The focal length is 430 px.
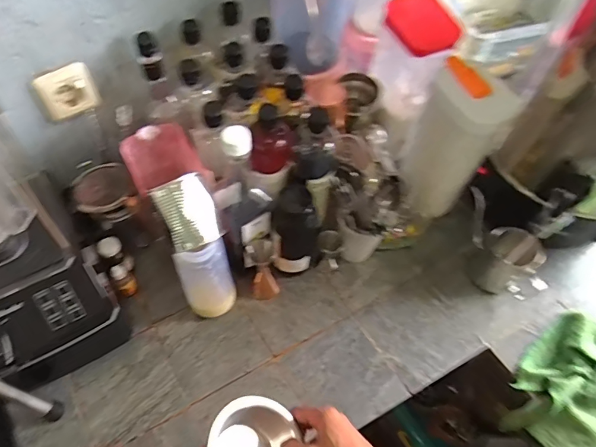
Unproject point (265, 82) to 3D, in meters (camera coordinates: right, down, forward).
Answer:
(-0.054, -0.215, 0.686)

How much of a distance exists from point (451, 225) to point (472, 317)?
179 mm

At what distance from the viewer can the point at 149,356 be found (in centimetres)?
65.0

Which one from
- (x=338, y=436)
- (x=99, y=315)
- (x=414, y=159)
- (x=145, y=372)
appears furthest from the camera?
(x=414, y=159)

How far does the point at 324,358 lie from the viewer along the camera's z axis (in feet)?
2.19

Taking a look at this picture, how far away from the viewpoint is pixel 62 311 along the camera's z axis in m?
0.51

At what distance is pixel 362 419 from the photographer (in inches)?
24.87

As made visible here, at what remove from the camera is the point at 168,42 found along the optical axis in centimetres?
66.8

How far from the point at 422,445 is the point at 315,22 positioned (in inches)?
41.35

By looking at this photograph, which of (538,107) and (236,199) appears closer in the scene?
(236,199)

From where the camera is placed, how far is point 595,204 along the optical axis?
88.8cm

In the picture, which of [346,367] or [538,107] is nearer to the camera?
[346,367]

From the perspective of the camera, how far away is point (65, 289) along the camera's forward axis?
0.51m

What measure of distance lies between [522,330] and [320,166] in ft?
1.40

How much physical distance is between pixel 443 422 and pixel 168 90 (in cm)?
103.2

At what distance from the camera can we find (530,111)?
2.546 feet

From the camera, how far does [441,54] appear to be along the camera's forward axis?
0.69 metres

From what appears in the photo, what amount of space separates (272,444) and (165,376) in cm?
21.8

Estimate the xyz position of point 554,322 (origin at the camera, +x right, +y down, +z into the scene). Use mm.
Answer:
(406, 163, 734)

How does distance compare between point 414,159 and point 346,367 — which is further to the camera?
point 414,159

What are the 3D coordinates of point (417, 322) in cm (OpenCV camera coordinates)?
(19.2, 16.6, 72.1)

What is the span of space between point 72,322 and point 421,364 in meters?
0.52

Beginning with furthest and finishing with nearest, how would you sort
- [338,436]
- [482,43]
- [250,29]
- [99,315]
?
1. [482,43]
2. [250,29]
3. [99,315]
4. [338,436]
